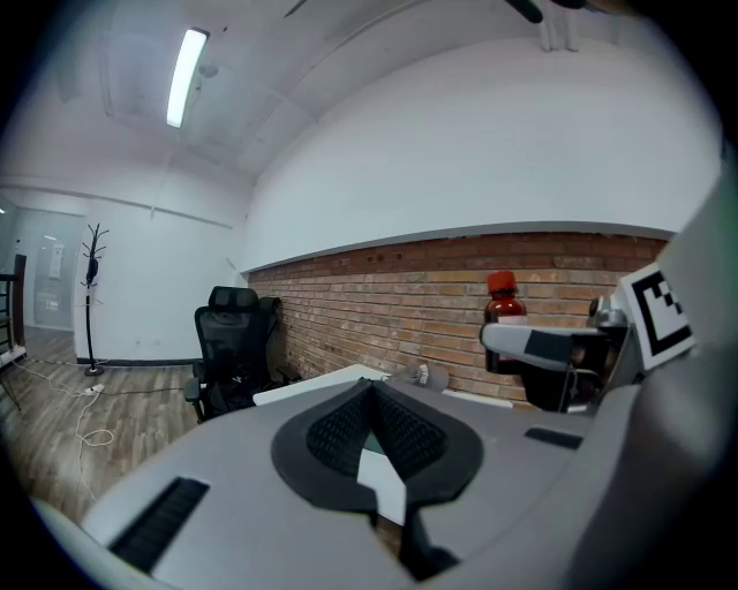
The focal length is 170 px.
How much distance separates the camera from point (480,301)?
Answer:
25.9 in
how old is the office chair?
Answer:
Can't tell its age from a photo.
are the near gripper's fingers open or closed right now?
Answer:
The black fingertips look closed, with their tips together.
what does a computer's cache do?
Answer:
It keeps frequently used data close at hand so it can be accessed faster.
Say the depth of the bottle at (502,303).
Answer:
5.8 in
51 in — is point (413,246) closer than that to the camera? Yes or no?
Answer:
yes
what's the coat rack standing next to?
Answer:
The coat rack is next to the white wall.
